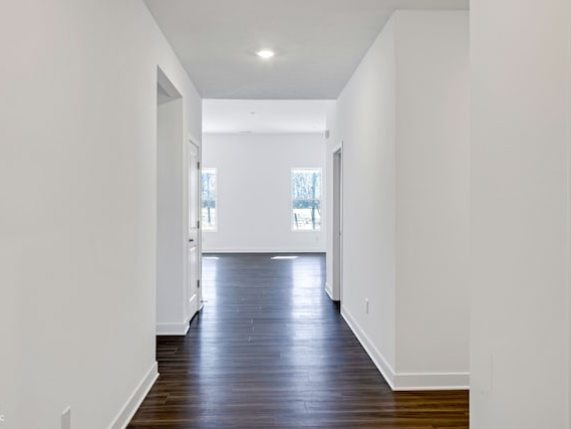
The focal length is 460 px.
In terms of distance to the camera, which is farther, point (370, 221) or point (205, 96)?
point (205, 96)

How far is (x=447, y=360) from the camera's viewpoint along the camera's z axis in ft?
10.8

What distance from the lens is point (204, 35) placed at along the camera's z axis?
12.2ft

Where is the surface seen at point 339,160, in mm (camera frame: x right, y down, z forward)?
(731, -732, 6273)

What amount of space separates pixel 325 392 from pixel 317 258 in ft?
25.4

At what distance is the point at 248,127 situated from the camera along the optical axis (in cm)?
1066

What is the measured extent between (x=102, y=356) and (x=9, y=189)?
3.84 feet

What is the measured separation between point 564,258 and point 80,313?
1859 mm

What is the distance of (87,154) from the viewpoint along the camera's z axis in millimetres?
2097

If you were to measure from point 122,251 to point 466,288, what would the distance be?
233 cm

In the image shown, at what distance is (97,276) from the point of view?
2.22 metres

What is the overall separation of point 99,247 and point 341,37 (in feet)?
8.51

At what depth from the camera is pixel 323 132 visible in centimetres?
1163

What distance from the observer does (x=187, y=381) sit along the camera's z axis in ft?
11.2

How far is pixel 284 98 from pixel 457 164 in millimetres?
3250

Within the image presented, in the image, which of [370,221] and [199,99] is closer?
[370,221]

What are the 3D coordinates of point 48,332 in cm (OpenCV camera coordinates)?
(-89, 44, 172)

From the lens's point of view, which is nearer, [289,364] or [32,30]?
[32,30]

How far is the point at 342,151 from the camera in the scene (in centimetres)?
548

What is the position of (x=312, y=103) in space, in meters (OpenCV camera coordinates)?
(0.46, -1.90, 7.97)

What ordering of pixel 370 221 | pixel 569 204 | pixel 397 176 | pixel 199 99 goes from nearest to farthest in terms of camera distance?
pixel 569 204 → pixel 397 176 → pixel 370 221 → pixel 199 99

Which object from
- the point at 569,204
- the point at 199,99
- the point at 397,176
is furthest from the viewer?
the point at 199,99

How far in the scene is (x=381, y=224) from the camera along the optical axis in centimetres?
363
